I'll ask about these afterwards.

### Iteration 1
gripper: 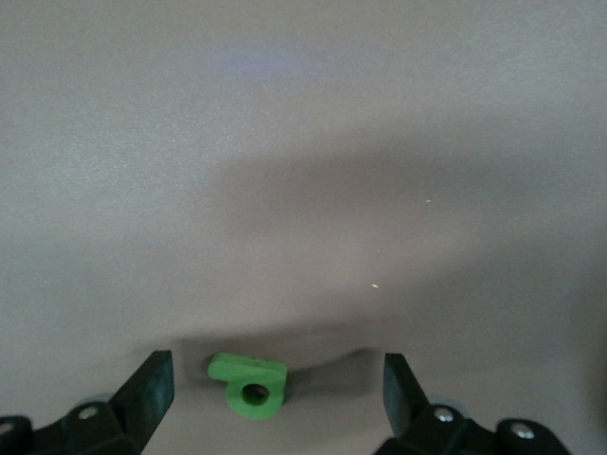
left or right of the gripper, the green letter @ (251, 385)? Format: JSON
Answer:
{"value": "left"}

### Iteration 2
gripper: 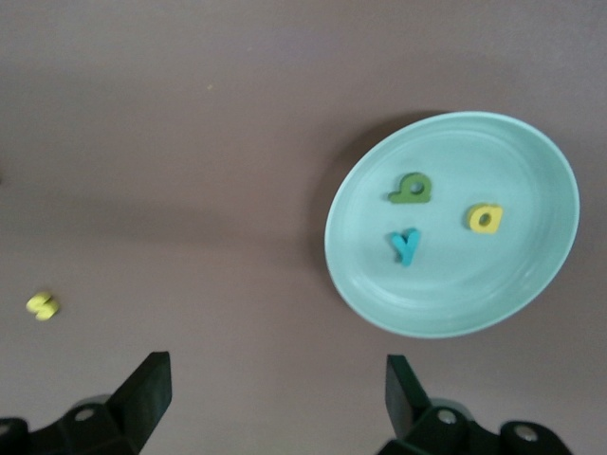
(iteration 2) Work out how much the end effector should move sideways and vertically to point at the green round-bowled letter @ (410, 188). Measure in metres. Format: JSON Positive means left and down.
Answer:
{"left_m": -0.095, "down_m": -0.077}
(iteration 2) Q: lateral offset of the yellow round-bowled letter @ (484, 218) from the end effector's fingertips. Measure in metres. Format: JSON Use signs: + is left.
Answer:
{"left_m": -0.161}
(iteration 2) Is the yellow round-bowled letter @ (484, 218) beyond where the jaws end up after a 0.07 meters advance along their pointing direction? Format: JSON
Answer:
{"value": true}
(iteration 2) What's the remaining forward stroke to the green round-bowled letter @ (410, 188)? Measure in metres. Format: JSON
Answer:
{"value_m": 0.137}
